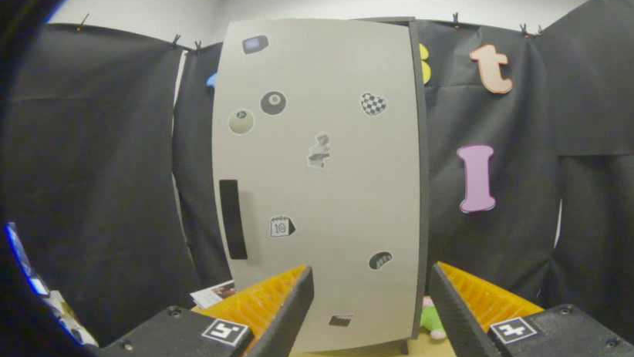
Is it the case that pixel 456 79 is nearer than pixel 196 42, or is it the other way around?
pixel 456 79

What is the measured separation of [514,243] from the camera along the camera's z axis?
797 mm

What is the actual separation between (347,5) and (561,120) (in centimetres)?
125.6

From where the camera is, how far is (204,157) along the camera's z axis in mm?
1123

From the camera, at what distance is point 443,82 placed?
0.894 m

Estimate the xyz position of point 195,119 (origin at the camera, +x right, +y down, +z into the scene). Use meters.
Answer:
(-0.643, -0.331, 1.141)

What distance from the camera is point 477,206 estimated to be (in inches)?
34.01

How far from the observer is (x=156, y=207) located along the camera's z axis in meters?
0.982

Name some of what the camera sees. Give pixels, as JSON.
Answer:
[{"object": "dark handle", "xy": [233, 218]}, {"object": "shoe cabinet", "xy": [319, 199]}, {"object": "dark side panel", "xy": [420, 183]}]

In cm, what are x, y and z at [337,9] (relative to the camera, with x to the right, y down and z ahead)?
(5.3, -104.0, 103.8)

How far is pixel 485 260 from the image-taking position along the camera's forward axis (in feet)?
2.817

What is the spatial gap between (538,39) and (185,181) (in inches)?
74.60

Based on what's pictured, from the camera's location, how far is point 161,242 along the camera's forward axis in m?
0.973

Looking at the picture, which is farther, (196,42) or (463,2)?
(196,42)

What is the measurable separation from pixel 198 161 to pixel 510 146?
1.426 metres

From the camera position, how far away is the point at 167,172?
1.052 m

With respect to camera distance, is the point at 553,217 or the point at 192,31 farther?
the point at 192,31

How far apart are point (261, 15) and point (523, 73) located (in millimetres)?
1506
